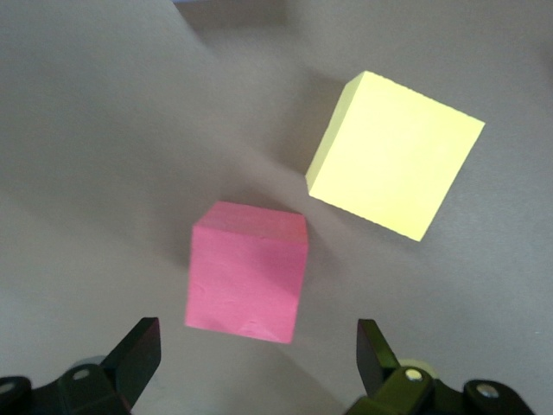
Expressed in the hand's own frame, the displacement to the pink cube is 5 millimeters left, 38 millimeters up and 11 millimeters forward.
